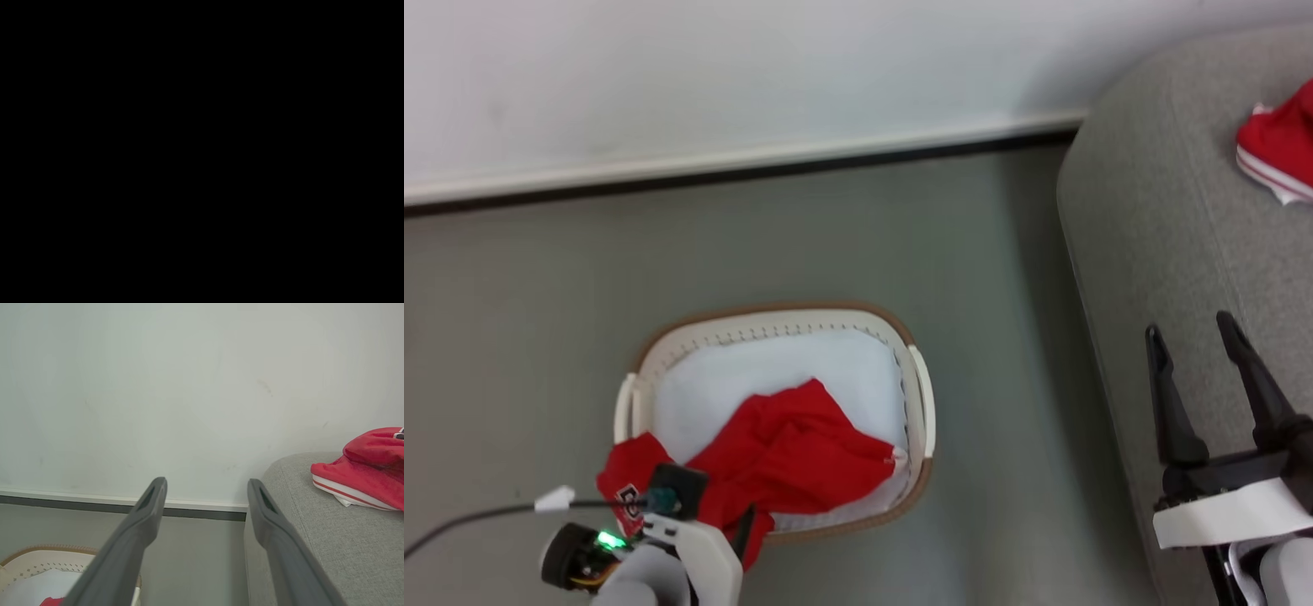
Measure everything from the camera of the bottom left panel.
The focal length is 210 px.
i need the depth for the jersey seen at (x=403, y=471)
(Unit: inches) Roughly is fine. Its depth is about 8 in.
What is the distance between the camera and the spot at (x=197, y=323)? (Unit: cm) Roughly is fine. I'd say 42 cm.
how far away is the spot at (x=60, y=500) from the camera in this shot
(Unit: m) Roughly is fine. I'd say 0.70 m.
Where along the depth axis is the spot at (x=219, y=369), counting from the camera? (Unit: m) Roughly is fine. I'd estimate 0.45 m.
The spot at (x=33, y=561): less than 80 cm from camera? Yes
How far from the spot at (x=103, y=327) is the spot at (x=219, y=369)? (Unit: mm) Best guess: 253 mm.
